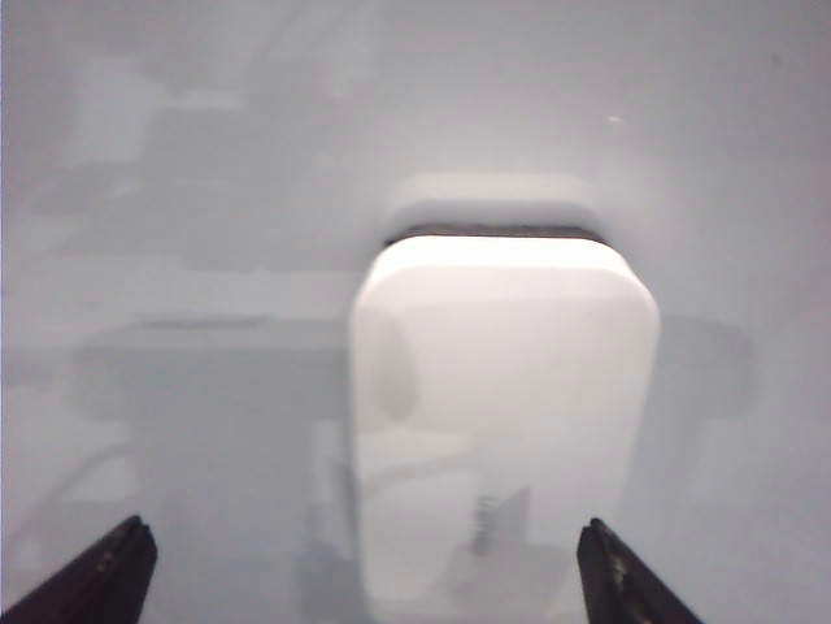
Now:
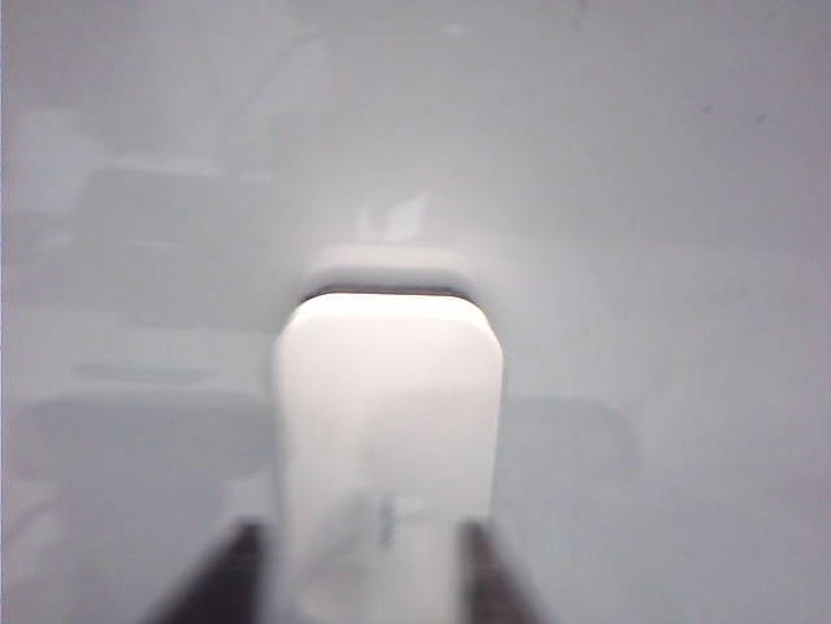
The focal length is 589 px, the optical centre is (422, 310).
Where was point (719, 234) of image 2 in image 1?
out of view
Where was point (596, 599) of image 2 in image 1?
[695, 557]
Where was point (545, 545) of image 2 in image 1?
[631, 496]
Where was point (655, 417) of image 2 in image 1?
[781, 337]
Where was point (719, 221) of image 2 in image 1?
out of view
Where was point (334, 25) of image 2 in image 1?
out of view
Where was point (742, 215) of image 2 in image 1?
out of view
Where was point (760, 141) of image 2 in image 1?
out of view
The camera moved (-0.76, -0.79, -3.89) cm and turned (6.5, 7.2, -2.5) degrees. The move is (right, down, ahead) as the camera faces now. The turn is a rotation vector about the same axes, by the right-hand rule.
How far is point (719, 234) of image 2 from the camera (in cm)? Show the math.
Match in image 1: out of view, so can't triangulate
Depth by eye ≈ 15.7 cm
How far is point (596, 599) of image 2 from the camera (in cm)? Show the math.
Match in image 1: (695, 557)
Lens distortion: small
With the camera's turn undone = (695, 557) rotated by (-6.5, -7.2, 2.5) degrees = (610, 636)
Shift in y = 636 - 599 = 37 px
Pixels from centre = 636 - 310 = 326 px
Depth = (focal length * move down - pixels from centre * move ahead) / shift = (589 * (-0.79) - 326 * (-3.89)) / 37 = (-465.31 - (-1268.14)) / 37 = 802.83 / 37 = 21.7 cm
